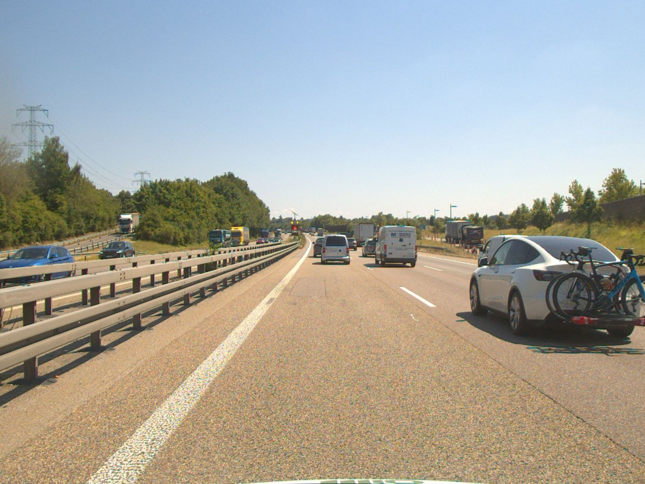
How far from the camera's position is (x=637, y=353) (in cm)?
900

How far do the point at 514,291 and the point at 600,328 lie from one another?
8.50 feet

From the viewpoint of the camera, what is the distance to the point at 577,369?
7.80 meters

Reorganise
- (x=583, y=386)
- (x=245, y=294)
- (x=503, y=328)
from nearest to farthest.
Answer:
(x=583, y=386)
(x=503, y=328)
(x=245, y=294)

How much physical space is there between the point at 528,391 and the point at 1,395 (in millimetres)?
5299

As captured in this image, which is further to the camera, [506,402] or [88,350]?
[88,350]

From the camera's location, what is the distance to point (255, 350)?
9.08 meters

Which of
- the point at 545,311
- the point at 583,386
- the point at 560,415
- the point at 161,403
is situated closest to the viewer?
the point at 560,415

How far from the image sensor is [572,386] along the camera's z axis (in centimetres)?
690

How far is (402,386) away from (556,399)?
1559mm

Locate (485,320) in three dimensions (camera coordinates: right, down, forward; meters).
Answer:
(3.19, 1.46, 12.69)

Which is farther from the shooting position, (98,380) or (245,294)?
(245,294)

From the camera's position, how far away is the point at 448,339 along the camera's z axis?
33.5 feet

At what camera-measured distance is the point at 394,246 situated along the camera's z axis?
3628 centimetres

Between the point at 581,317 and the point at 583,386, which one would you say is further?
the point at 581,317

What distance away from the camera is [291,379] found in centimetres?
721

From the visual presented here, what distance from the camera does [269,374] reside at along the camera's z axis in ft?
24.5

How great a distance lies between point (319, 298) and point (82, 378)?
1029 centimetres

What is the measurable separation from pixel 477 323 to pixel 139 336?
610cm

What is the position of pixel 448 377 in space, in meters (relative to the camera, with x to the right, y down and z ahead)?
(1.44, 1.47, 7.37)

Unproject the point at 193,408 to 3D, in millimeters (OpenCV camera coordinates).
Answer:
(-1166, 1443, 5943)

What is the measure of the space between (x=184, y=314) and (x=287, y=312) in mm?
2144

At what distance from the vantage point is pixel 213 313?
13461mm
